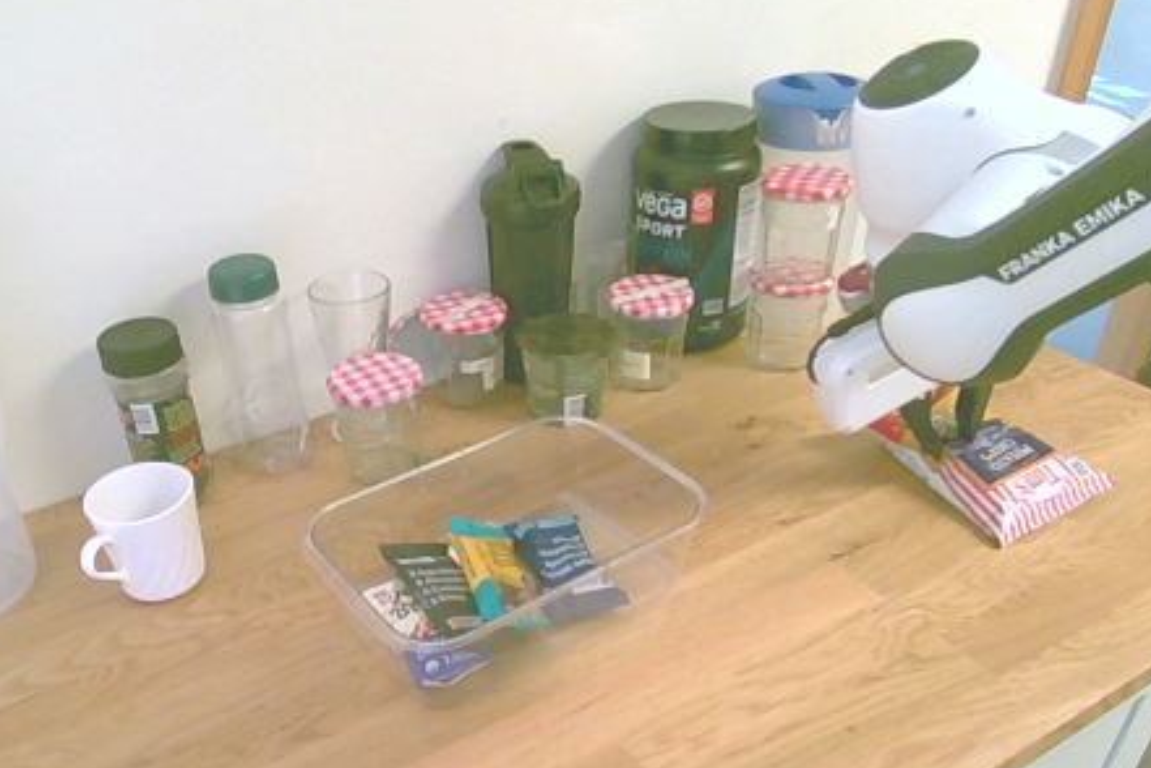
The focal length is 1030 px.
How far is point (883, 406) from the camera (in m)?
0.767
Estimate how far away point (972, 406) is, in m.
0.812
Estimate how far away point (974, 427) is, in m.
0.827
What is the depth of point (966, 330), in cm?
54.9
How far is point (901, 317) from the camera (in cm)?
57.5
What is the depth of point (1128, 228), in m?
0.456
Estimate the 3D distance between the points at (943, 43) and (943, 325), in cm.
18.5
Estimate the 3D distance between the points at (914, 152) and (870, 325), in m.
0.147
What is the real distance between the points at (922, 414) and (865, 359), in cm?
10.3
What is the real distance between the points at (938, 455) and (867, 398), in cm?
12.5
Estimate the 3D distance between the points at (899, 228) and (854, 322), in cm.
8.5
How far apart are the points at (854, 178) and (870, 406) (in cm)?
17.8
